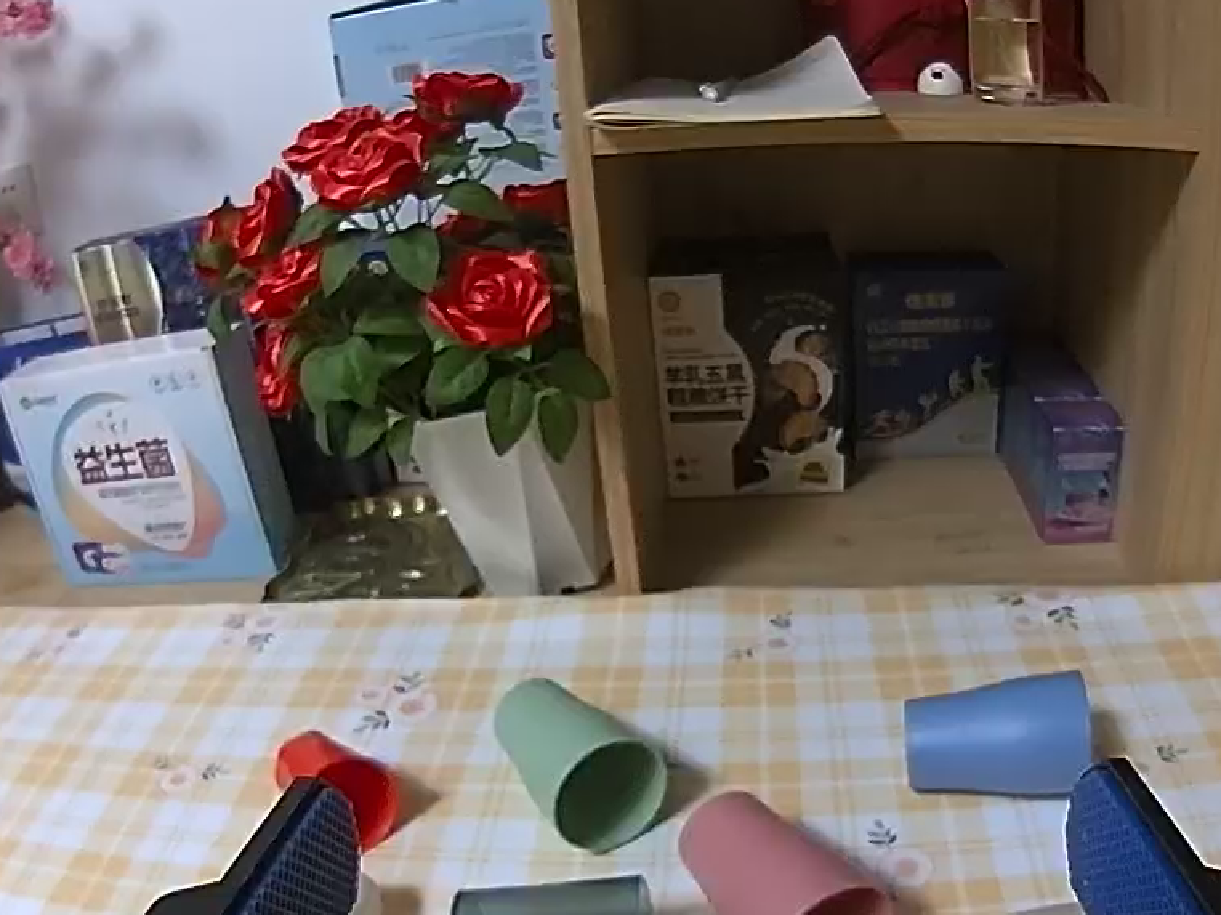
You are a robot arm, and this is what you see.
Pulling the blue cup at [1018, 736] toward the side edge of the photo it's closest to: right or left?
Right
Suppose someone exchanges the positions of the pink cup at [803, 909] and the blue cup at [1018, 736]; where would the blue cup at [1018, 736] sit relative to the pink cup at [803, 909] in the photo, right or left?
Left
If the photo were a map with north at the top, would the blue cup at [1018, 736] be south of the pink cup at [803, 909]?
No
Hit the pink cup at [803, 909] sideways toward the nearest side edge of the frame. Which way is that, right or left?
Right
